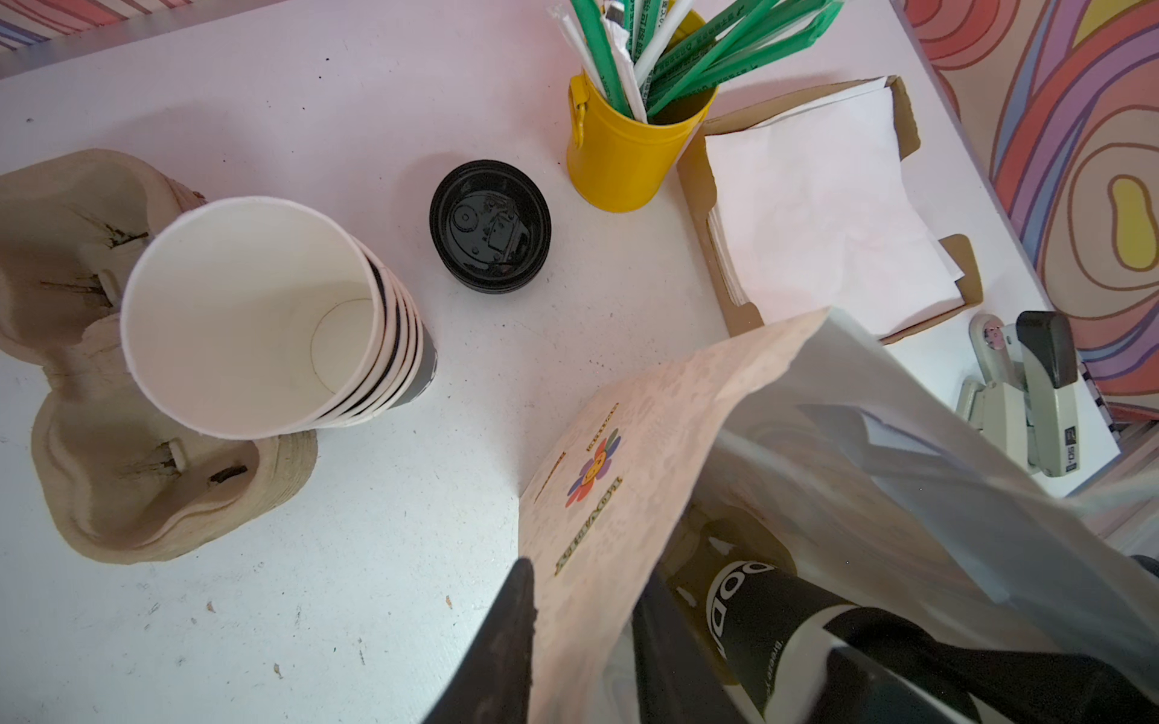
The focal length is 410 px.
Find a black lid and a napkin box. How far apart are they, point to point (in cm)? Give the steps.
Black lid: at (489, 207), depth ≈ 32.4 cm
Napkin box: at (742, 318), depth ≈ 34.7 cm
Difference in the image plane ≈ 22.6 cm
Depth difference = 34.7 - 32.4 = 2.3 cm
Total distance = √(difference in the image plane² + depth difference²) = √(22.6² + 2.3²) = 22.7 cm
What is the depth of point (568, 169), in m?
0.366
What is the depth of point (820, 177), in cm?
36.3
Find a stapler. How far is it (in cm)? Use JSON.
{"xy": [1020, 405], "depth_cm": 37.3}
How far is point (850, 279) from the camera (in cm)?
35.6
